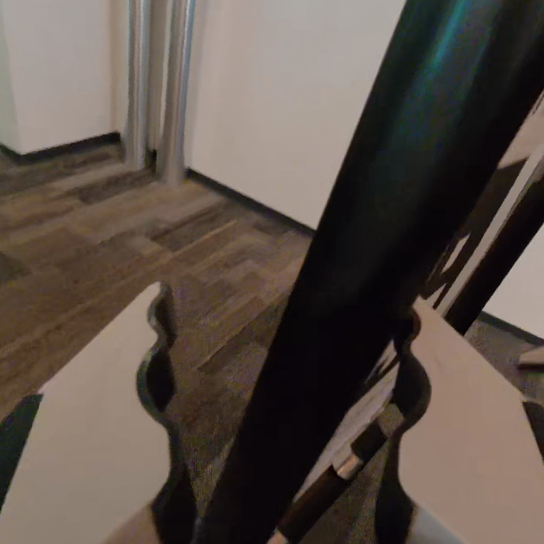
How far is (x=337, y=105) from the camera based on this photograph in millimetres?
2169

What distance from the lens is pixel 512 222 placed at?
30.6 centimetres

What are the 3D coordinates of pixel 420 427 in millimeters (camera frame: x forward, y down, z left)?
(79, 29, -27)

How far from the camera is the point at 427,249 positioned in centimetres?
10.5

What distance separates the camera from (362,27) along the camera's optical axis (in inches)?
78.68

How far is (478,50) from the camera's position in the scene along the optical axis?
80 millimetres

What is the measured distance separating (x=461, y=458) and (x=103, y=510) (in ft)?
0.189

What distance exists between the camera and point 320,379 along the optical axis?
12.3 cm

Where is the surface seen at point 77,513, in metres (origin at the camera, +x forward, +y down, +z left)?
(0.065, 0.036, 0.029)

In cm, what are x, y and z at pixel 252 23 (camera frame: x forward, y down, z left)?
(223.4, -107.5, 7.7)

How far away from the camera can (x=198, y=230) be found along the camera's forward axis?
2.325m

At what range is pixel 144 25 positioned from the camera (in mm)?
2340

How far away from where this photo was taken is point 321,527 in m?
1.177
